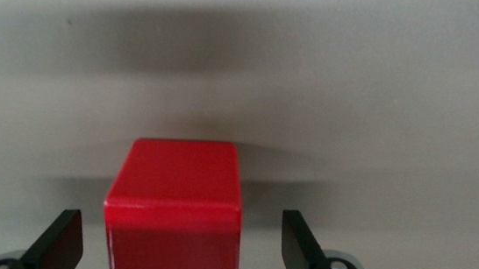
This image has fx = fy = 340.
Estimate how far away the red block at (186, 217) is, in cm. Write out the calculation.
True size ≈ 4.4 cm
Endpoints: (105, 217), (240, 217)
Size in the image = 240 - 105 = 135 px
Distance = focal length * true size / size in the image = 340 * 4.4 / 135 = 11.1 cm
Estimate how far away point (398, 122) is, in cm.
14.5
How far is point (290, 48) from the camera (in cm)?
13.7
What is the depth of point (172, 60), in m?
0.14
